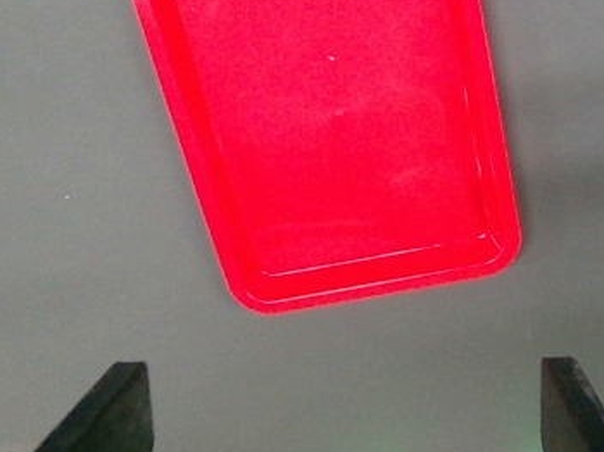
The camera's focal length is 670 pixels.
[request] What about the shallow red plastic tray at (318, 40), within 77 cm of the jaw tips? Answer yes or no.
[reply] yes
